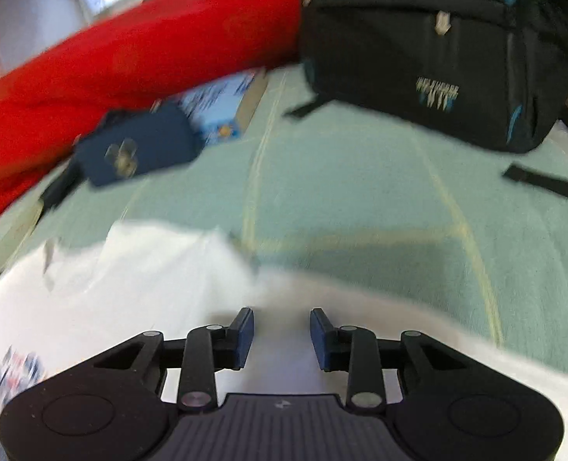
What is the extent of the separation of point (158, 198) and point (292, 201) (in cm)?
14.8

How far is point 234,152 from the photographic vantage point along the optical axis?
0.982 ft

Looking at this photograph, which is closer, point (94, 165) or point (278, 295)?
point (278, 295)

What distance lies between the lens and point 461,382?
5.6 cm

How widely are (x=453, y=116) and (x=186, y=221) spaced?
271 millimetres

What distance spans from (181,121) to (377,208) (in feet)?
0.72

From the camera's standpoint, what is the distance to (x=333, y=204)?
217mm

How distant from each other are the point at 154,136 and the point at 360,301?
0.28 m

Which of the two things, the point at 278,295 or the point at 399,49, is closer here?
the point at 278,295

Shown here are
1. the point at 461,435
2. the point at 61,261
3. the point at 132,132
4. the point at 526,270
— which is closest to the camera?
the point at 461,435

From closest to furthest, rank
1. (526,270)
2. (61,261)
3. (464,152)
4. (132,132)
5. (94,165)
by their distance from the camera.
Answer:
(526,270) → (464,152) → (61,261) → (132,132) → (94,165)

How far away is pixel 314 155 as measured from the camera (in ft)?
0.86

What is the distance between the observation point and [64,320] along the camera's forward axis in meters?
0.19

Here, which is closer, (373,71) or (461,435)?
(461,435)

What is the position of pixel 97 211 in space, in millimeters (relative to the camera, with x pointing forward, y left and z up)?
(312, 236, 28)

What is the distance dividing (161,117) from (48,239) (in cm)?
24.5

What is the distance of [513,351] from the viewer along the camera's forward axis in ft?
0.37

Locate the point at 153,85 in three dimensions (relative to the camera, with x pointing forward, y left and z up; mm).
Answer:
(402, 214, 243)

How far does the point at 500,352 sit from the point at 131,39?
0.57 m

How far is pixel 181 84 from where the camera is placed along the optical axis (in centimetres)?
41.0

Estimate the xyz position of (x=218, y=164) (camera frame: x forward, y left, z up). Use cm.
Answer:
(29.3, 6.8, 7.0)

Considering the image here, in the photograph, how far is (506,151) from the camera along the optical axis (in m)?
0.21

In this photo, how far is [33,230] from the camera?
355 mm
